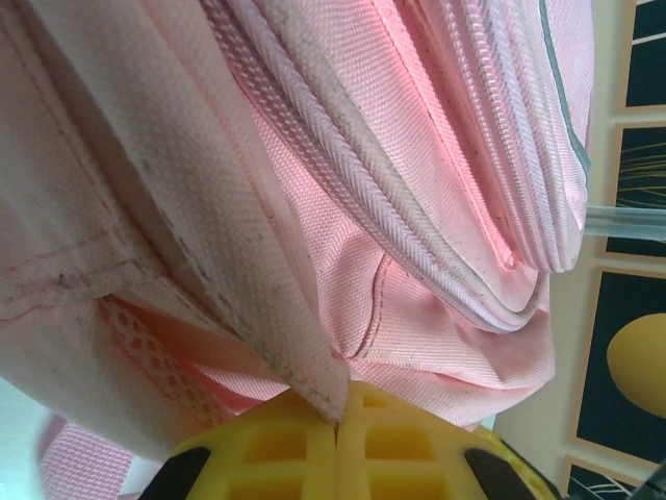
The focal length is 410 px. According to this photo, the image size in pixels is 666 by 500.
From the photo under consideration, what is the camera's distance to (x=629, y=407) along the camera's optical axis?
659 millimetres

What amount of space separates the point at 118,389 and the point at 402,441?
2.33 inches

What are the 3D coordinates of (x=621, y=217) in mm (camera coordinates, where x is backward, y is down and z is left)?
(-782, -67, -558)

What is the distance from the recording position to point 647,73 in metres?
0.54

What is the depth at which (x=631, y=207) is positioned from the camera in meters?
0.77

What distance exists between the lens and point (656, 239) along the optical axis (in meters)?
0.76

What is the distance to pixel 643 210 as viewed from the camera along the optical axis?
0.76 metres

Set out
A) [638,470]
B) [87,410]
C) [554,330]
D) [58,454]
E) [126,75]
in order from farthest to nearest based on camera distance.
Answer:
[554,330] → [638,470] → [58,454] → [87,410] → [126,75]

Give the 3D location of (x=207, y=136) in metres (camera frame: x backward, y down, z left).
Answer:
(-0.060, -0.017, 0.018)

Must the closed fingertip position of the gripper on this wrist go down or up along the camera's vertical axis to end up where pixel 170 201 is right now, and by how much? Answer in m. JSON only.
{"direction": "up", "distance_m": 0.042}

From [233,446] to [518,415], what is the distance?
774mm

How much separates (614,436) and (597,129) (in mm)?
488

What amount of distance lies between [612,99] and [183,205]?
2.355ft

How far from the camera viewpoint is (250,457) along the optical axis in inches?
2.58

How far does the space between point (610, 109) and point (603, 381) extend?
0.44 meters

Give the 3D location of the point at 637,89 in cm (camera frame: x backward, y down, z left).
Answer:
(-56.6, -22.7, -42.5)

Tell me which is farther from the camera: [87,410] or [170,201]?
[87,410]

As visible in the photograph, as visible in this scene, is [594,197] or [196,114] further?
[594,197]

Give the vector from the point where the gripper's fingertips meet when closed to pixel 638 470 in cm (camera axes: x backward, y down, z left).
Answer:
(-52.5, 29.6, -46.4)

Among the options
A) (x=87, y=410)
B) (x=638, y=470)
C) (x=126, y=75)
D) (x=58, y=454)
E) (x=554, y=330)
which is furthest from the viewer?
(x=554, y=330)

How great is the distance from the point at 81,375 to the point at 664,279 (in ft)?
2.99

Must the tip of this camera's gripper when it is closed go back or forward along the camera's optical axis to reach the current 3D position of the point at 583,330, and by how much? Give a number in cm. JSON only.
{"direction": "forward", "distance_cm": 64.6}

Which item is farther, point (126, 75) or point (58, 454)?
point (58, 454)

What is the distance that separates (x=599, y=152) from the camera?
2.242 feet

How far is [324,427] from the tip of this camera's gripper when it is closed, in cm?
2.4

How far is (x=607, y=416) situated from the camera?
0.67 meters

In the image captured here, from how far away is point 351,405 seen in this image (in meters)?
0.08
